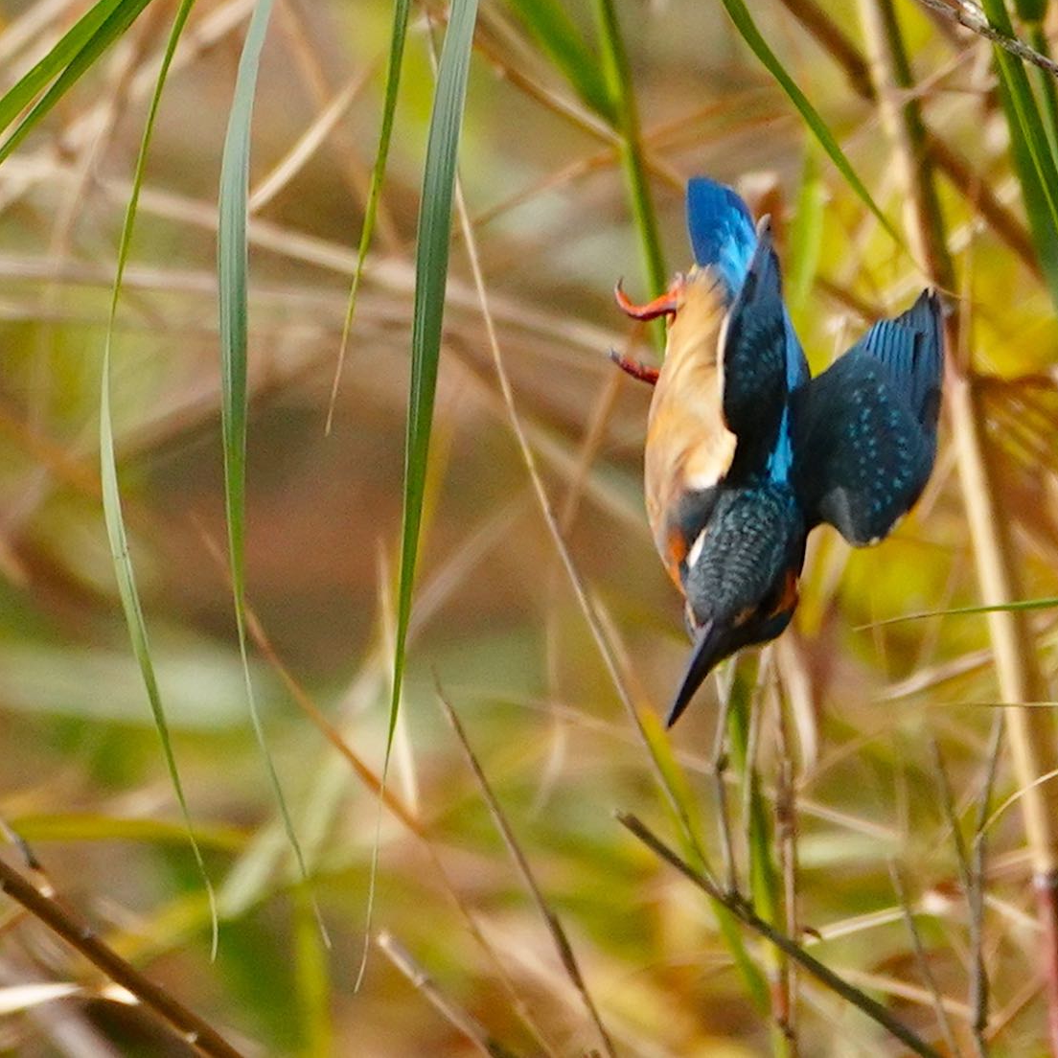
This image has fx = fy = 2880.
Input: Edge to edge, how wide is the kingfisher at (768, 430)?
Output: 8.2 cm
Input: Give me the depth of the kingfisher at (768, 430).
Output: 84.9 cm
